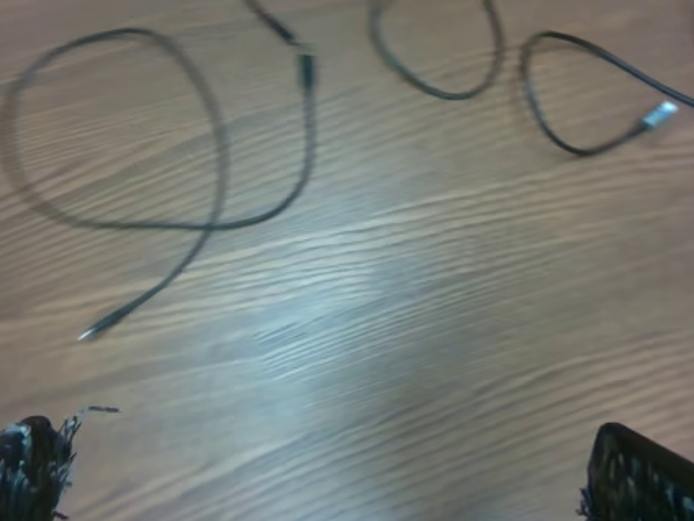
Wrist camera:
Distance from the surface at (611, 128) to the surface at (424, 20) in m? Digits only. 0.198
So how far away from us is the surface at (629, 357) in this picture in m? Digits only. 0.450
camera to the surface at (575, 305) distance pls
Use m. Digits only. 0.457
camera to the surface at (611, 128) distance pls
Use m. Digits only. 0.482
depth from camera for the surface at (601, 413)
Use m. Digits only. 0.443
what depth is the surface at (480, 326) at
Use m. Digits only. 0.453
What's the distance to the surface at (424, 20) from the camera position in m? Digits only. 0.497
